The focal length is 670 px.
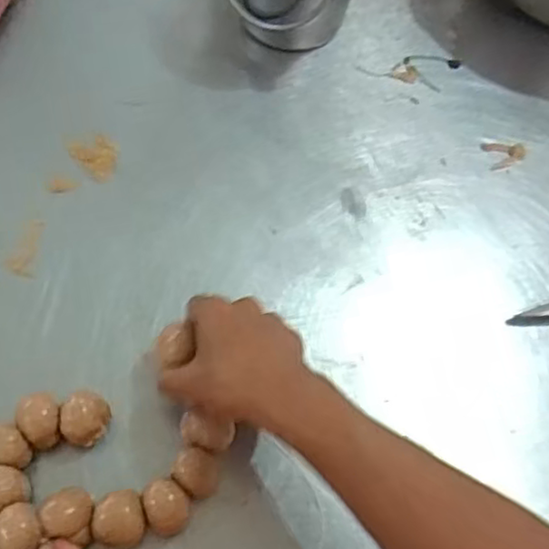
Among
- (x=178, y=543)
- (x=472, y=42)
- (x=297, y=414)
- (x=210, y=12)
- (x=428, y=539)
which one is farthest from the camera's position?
(x=472, y=42)

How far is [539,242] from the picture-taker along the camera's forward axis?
0.602 metres

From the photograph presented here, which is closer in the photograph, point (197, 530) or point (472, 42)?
point (197, 530)

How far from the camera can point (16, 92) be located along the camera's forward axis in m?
0.605

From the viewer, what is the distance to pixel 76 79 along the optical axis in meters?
0.620

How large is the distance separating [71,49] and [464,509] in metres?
0.522

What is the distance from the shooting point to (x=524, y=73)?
75.9 cm

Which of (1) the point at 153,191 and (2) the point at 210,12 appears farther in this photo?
(2) the point at 210,12

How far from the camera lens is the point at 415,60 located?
67.2 centimetres

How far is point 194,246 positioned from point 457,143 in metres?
0.265

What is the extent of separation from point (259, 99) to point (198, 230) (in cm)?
15.6

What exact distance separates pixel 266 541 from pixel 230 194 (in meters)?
0.286

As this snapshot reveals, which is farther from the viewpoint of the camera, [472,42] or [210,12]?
[472,42]

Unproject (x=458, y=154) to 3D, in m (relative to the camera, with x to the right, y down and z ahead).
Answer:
(0.166, -0.109, 0.635)

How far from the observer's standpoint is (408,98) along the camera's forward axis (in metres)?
0.655

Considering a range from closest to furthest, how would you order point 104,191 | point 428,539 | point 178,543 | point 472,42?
point 428,539
point 178,543
point 104,191
point 472,42

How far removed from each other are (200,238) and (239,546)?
0.804 feet

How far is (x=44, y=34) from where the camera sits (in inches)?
24.74

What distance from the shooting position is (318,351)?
0.544m

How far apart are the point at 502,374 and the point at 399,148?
0.219m

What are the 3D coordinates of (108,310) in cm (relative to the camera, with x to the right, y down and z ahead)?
(-13.4, 2.9, 52.8)

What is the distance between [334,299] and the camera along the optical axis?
0.562m

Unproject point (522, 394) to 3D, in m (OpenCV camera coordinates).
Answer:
(0.192, 0.094, 0.552)
